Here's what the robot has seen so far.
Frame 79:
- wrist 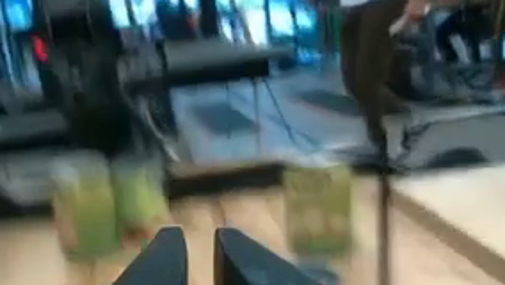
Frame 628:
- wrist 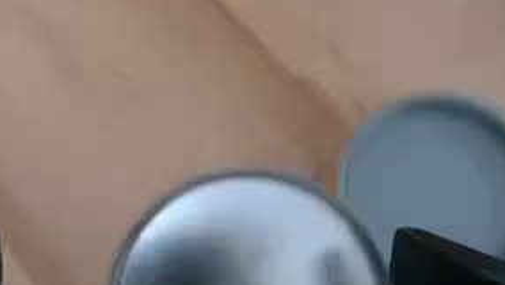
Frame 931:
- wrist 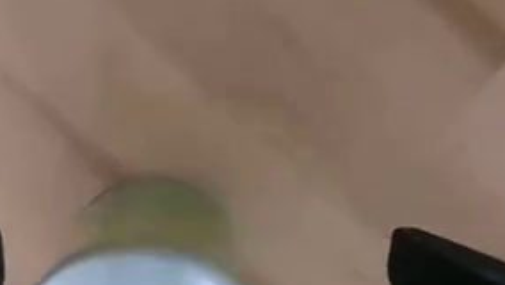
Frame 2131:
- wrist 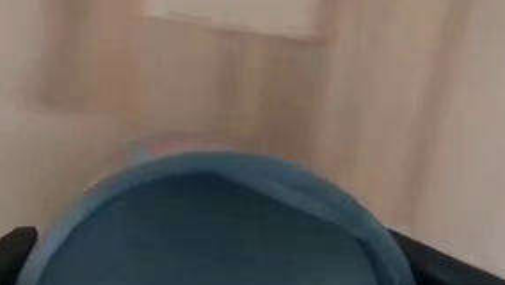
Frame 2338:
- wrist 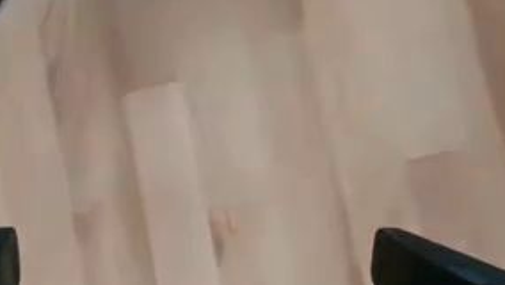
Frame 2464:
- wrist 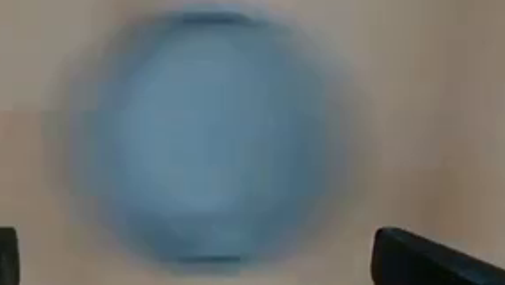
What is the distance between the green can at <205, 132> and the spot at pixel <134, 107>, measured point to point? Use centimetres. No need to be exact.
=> 3
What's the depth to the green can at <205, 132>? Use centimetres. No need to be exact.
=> 22
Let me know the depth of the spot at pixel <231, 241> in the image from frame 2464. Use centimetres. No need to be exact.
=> 21
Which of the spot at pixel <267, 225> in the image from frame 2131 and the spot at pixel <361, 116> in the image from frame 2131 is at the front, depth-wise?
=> spot at pixel <267, 225> in the image from frame 2131
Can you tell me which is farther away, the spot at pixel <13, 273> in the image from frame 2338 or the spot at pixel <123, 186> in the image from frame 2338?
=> spot at pixel <123, 186> in the image from frame 2338
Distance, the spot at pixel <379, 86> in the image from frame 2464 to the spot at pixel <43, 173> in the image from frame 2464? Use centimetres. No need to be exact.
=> 13
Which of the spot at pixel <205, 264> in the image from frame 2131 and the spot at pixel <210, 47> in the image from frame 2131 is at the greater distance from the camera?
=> spot at pixel <210, 47> in the image from frame 2131
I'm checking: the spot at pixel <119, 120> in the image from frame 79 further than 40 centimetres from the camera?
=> Yes.
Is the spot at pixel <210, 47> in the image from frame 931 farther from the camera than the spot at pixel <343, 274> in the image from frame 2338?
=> No.
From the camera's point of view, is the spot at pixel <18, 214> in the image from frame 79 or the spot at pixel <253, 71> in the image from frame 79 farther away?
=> spot at pixel <253, 71> in the image from frame 79
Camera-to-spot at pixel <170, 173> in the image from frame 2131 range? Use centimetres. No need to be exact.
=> 9
